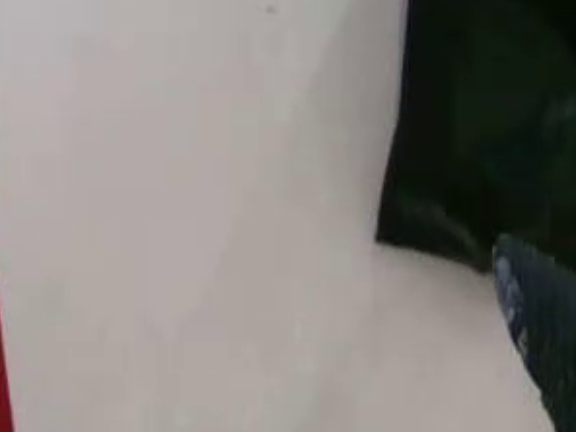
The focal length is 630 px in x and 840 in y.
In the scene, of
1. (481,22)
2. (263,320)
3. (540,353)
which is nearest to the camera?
(540,353)

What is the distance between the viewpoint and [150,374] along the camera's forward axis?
0.642 meters

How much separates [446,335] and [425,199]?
134 millimetres

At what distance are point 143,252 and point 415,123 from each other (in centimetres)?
26.5

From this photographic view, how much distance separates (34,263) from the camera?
0.596 metres

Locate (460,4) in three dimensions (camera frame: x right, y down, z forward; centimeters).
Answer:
(13.1, -12.2, 51.8)

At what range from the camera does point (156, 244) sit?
1.972 feet

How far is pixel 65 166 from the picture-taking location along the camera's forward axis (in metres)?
0.572

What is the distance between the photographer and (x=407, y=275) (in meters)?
0.633

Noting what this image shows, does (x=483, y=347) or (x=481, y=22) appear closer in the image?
(x=481, y=22)

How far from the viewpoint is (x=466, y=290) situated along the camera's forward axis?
25.29 inches

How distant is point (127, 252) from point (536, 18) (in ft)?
1.244

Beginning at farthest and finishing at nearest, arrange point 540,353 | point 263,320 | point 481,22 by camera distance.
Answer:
point 263,320 → point 481,22 → point 540,353

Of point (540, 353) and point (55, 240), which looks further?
point (55, 240)

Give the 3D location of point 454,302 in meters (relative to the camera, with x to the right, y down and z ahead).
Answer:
(0.161, 0.064, 0.645)

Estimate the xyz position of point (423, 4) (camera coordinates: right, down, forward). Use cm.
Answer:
(10.5, -12.5, 52.6)

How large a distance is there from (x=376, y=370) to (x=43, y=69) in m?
0.395

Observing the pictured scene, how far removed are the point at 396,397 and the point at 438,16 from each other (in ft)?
0.981

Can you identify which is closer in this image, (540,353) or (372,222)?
(540,353)

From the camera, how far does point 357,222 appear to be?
612 mm

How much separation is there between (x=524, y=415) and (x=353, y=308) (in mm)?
205

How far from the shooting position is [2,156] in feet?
1.849

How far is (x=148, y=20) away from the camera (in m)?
0.543
